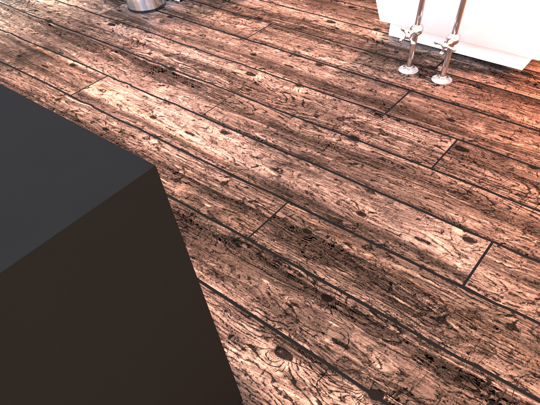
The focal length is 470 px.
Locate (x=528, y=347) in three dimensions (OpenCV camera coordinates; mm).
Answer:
(648, 318, 1173)

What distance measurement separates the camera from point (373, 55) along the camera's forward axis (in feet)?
7.21

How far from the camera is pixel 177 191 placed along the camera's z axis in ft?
5.32

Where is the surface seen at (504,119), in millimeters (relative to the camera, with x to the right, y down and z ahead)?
(902, -391, 1798)

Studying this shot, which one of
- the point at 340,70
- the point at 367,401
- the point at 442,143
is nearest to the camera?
the point at 367,401

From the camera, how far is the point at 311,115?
6.19 ft

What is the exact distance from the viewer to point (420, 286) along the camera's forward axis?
51.4 inches

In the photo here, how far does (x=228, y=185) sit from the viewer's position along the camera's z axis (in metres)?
1.62

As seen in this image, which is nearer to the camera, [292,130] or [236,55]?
[292,130]

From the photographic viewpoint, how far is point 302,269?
1367 millimetres

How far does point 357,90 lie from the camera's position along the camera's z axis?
1.99 meters

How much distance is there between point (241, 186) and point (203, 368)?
88 centimetres

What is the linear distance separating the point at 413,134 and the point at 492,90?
1.54 feet

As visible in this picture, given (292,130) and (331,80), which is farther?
(331,80)

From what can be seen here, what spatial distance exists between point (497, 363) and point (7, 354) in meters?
1.10

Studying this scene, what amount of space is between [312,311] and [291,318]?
63mm

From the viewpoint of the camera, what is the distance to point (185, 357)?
29.3 inches

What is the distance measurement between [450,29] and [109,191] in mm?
2008

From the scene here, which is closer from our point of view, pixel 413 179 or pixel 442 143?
pixel 413 179

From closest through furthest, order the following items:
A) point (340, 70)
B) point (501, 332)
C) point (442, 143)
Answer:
point (501, 332) → point (442, 143) → point (340, 70)

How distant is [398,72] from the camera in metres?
2.08

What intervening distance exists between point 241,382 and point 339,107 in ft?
3.95

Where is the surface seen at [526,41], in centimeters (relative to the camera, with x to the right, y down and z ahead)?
(102, -71, 186)
